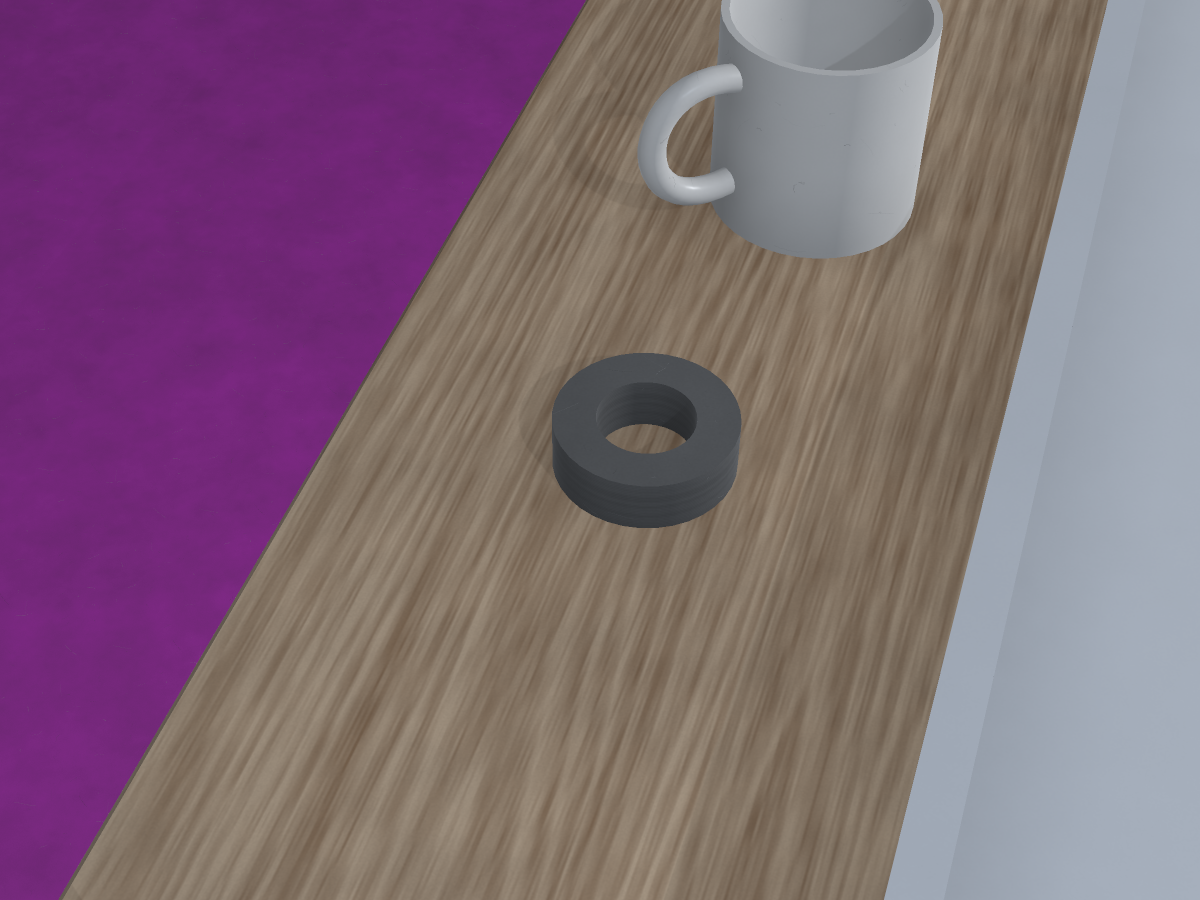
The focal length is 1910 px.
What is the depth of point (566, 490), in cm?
60.2
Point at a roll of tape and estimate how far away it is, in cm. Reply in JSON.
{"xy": [640, 476], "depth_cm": 58.3}
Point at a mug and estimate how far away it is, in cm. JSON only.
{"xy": [807, 125], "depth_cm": 64.5}
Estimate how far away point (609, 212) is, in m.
0.703
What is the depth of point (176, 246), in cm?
194.6
